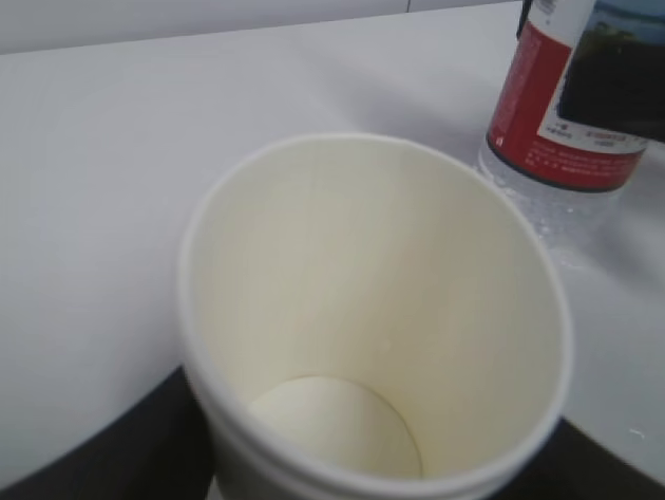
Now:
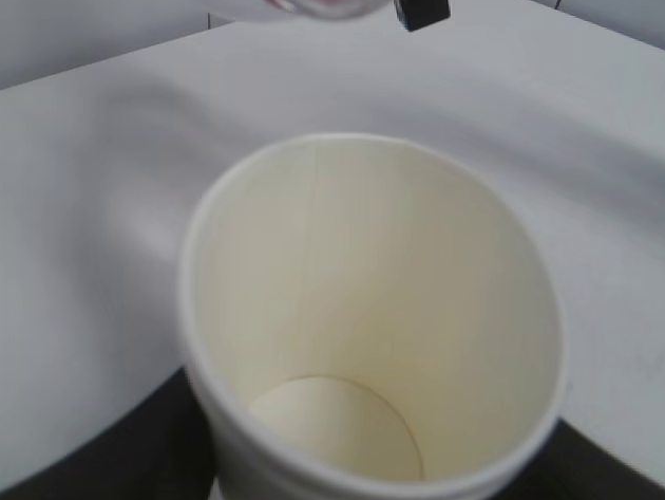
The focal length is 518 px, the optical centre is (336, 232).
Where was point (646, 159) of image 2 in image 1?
out of view
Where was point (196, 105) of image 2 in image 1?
[393, 66]
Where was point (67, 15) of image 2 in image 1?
out of view
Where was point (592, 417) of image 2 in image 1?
out of view
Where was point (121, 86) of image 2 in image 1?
[328, 44]
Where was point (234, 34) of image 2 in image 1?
[430, 20]
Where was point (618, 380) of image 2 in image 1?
out of view
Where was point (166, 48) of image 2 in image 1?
[367, 23]
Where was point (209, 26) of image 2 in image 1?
[406, 13]
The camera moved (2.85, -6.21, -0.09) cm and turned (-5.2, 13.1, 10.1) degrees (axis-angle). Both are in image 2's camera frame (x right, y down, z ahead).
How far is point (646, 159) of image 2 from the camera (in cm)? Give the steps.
Match in image 1: out of view, so can't triangulate
Depth ≈ 39.3 cm
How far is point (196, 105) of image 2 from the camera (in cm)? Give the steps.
Match in image 1: (393, 66)
Lens distortion: small
Without the rotation = (393, 66) rotated by (5.2, -13.1, -10.1) degrees = (239, 14)
Shift in y = 14 − 105 = -91 px
Pixels from centre = 14 − 232 = -218 px
Depth = (focal length × move down − pixels from centre × move ahead) ÷ shift = (518 × (-6.21) − (-218) × (-0.09)) ÷ (-91) = (-3216.78 − 19.62) ÷ (-91) = -3236.4 ÷ (-91) = 35.6 cm
